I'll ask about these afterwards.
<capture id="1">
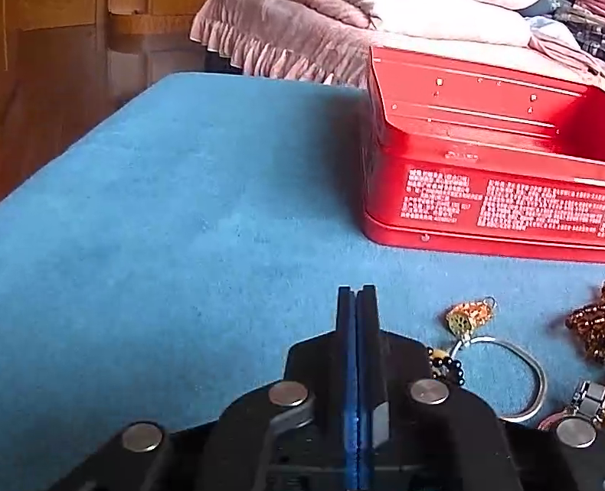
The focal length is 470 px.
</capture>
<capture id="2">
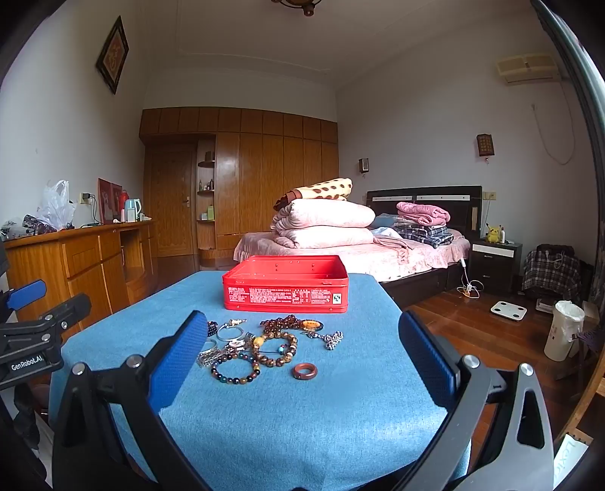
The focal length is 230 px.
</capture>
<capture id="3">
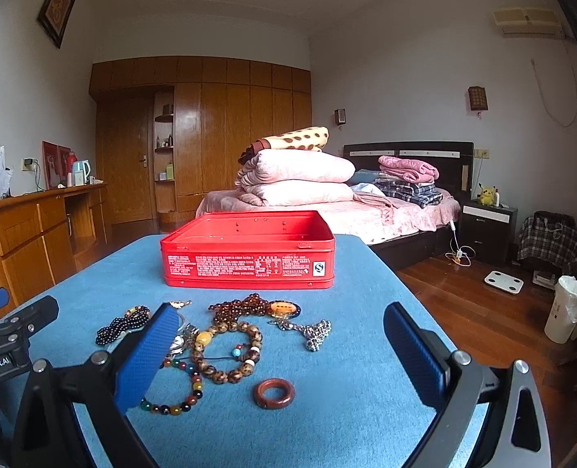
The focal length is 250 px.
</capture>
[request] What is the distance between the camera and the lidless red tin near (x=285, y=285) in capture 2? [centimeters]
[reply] 42.5 centimetres
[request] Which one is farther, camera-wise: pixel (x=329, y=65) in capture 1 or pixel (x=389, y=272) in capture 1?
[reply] pixel (x=329, y=65) in capture 1
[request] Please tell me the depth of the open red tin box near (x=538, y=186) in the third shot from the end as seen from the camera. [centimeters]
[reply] 23.1 centimetres
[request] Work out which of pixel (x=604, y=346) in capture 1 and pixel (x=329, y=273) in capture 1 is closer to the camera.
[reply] pixel (x=604, y=346) in capture 1
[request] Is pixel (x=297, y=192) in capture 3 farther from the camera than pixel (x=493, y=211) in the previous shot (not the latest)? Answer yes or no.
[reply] no
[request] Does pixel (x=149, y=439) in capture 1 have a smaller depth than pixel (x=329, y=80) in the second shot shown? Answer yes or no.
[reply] yes
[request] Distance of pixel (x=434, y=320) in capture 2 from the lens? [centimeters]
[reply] 136.4 centimetres
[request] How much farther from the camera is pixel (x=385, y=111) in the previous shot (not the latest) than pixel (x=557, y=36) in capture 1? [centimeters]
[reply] 164.0 centimetres
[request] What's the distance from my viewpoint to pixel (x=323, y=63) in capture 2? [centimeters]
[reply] 307.4 centimetres
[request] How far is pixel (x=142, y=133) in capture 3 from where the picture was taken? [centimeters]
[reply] 323.4 centimetres
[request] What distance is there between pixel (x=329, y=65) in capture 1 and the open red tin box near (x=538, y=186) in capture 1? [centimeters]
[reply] 102.8 centimetres
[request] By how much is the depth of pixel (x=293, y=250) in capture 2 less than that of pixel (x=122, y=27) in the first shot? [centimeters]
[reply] 155.7 centimetres
